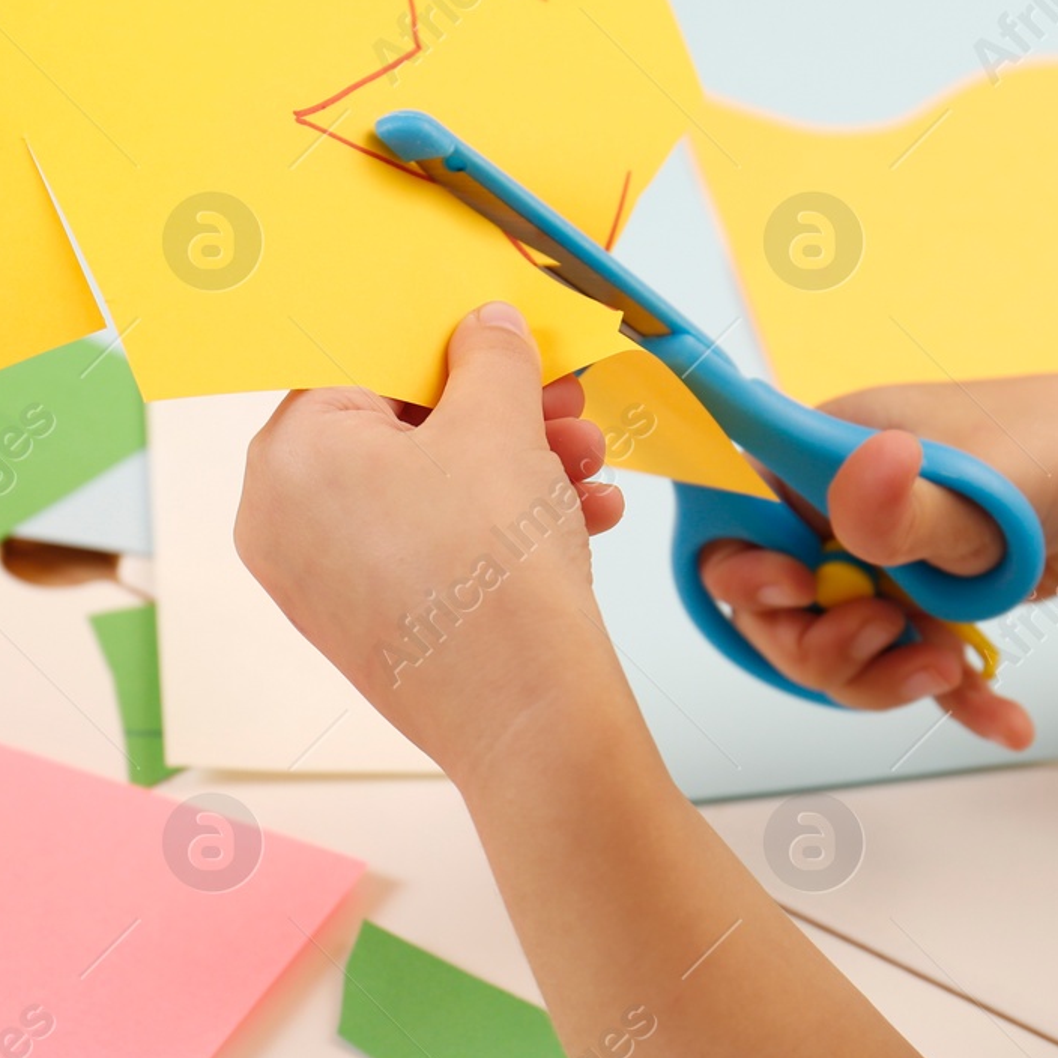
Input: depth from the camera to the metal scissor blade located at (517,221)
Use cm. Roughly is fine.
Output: 38 cm
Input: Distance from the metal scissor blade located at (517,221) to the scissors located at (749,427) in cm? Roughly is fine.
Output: 5 cm
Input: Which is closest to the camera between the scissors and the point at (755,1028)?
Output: The point at (755,1028)
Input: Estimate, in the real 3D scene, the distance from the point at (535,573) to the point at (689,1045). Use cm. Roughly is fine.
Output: 7 cm
